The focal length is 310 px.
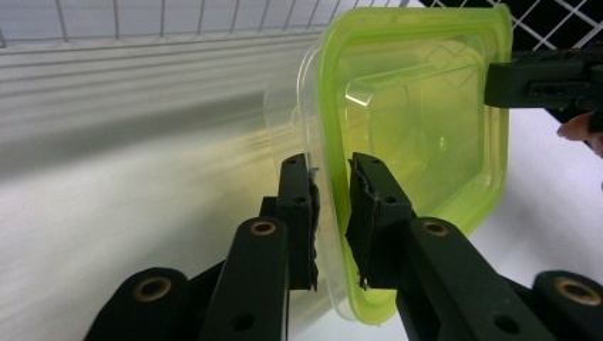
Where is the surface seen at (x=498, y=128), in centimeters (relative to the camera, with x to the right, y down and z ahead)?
(12.7, -2.6, 19.6)

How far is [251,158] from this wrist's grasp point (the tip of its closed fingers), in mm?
64

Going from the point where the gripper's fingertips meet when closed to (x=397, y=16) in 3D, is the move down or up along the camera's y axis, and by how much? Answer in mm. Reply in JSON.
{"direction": "up", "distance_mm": 60}

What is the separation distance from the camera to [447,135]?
0.606 feet

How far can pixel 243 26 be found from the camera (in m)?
0.229

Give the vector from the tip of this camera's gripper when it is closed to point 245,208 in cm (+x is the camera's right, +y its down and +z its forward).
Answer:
(-3.7, 1.1, 3.3)

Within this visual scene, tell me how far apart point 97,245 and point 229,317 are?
9.4 centimetres

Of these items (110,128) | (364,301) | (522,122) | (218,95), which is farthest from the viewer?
(522,122)

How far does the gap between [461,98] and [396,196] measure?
136 mm

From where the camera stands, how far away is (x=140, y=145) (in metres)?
0.144

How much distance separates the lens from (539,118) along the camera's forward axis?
381mm

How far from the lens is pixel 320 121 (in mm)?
93

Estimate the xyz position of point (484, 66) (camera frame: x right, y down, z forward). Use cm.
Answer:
(10.7, -6.0, 17.8)

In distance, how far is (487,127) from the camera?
0.197 meters

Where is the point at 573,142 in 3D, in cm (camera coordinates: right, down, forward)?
(33.8, -3.4, 37.7)

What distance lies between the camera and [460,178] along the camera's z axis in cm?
19.8

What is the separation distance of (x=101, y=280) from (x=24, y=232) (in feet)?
0.105

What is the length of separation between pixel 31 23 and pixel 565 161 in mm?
471

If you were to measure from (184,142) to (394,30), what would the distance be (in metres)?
0.108

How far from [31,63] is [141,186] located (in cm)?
8.7

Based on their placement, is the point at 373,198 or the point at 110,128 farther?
the point at 110,128

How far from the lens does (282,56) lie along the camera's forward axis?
229 millimetres

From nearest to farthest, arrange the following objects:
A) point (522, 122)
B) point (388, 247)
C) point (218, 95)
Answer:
point (388, 247), point (218, 95), point (522, 122)

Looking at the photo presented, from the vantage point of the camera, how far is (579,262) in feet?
0.788

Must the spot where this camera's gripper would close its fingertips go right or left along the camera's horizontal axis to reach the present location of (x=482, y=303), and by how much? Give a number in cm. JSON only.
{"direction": "right", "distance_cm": 1.8}

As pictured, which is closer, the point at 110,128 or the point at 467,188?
the point at 110,128
